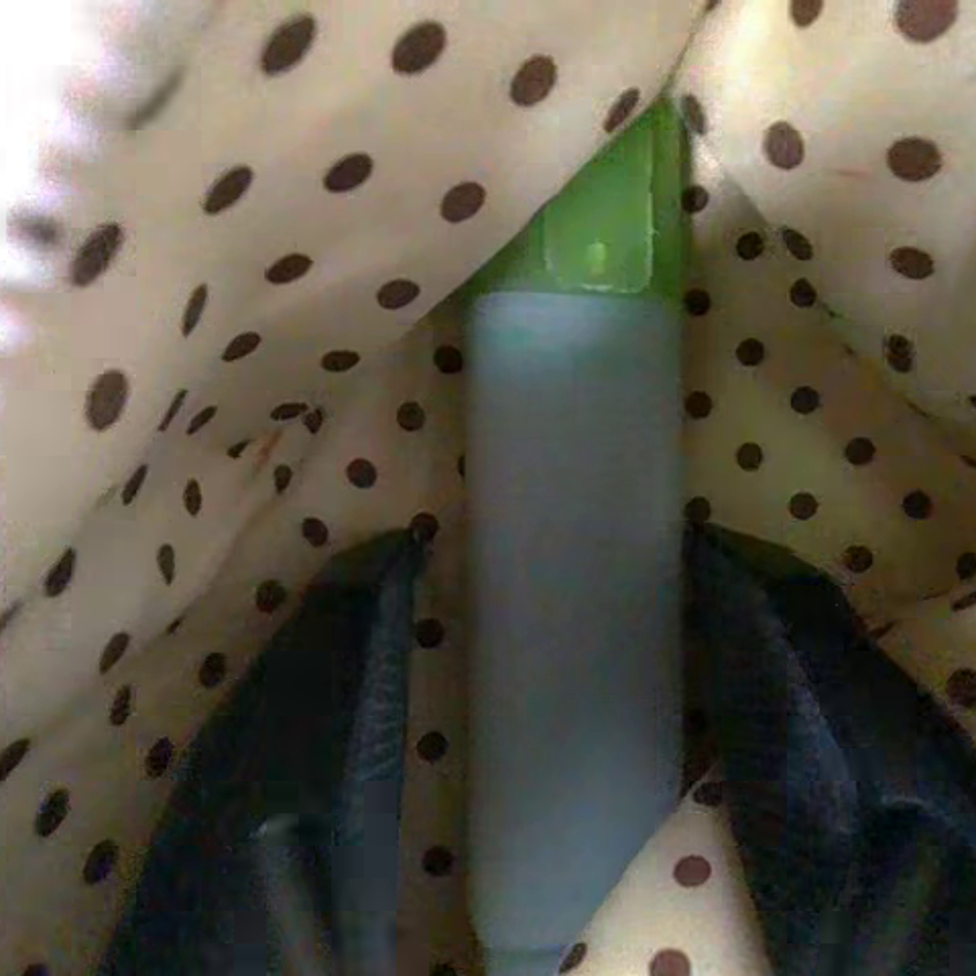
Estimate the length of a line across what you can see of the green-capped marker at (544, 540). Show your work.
True size ~ 2.4 cm
Edge pixels: (471, 540), (680, 541)
Size in the image = sqrt((680 - 471)**2 + (541 - 540)**2) = 209 px
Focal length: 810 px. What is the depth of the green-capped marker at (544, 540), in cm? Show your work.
Depth = focal length * true size / size in the image = 810 * 2.4 / 209 = 9.3 cm
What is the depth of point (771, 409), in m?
0.102
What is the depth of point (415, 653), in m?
0.096
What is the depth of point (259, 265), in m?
0.065
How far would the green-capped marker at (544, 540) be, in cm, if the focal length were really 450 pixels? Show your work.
Depth = focal length * true size / size in the image = 450 * 2.4 / 209 = 5.2 cm
